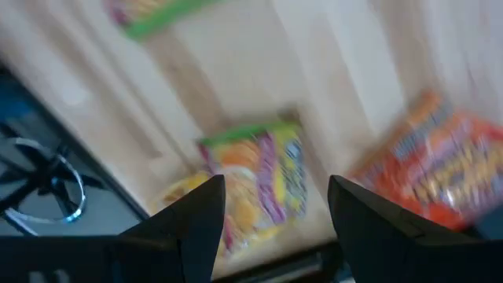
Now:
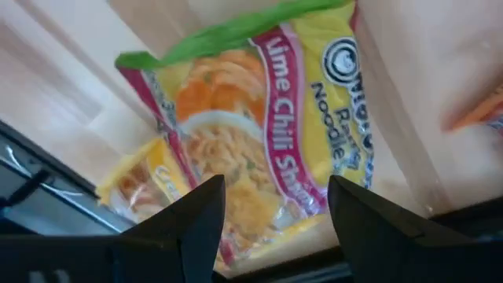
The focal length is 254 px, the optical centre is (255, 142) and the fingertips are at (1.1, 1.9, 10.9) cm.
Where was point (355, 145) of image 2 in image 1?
[297, 186]
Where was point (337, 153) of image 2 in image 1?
[288, 189]
